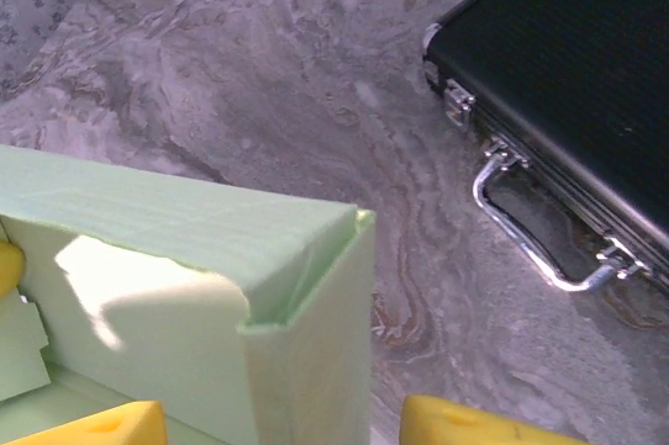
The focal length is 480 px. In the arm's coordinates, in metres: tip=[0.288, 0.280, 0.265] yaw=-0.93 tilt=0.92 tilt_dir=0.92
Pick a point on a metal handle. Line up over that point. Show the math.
Metal handle: at (617, 263)
Going straight down, the gripper lands at: (283, 421)
Offset right in the picture ≈ 0.127 m
Offset up in the picture ≈ 0.092 m
Picture right, in the arm's axes = (cos(yaw), sin(yaw)) = (cos(-0.93), sin(-0.93)) = (0.598, -0.802)
Picture up, in the arm's axes = (-sin(yaw), cos(yaw)) = (0.802, 0.598)
Move = offset right × picture right + offset up × picture up = 0.127 × (0.598, -0.802) + 0.092 × (0.802, 0.598) = (0.150, -0.047) m
New position = tip + move = (0.288, 0.280) + (0.150, -0.047) = (0.438, 0.233) m
Distance to move = √(0.150² + (-0.047)²) = 0.157 m
Lined up already (within 0.02 m)? 0.157 ≥ 0.02, so no
